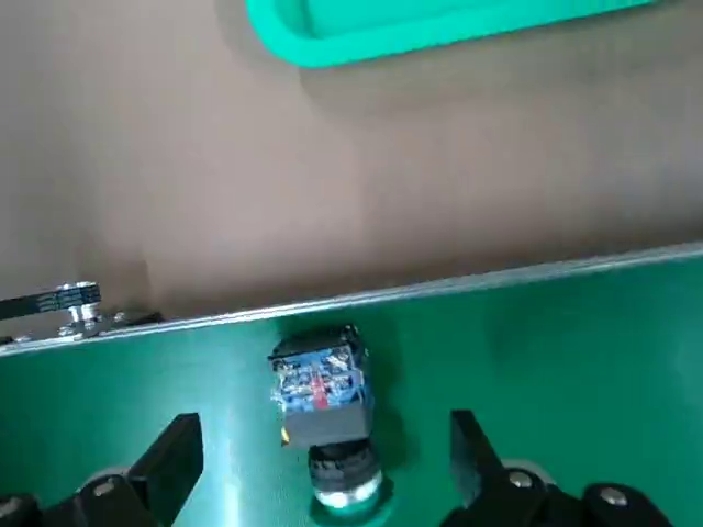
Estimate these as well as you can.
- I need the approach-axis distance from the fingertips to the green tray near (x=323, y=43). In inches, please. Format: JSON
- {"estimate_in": 3.0}
